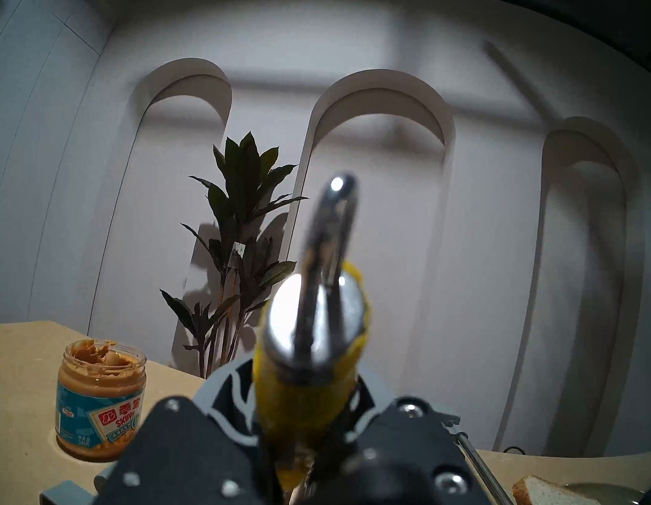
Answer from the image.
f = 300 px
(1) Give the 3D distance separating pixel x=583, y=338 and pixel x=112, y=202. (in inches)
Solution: 123.0
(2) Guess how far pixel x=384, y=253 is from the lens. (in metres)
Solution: 1.711
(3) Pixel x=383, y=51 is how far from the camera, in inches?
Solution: 65.8
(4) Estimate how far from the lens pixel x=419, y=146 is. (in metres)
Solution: 1.774
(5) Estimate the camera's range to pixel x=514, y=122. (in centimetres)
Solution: 156.3
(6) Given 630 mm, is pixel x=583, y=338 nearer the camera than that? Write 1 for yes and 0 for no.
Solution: 0
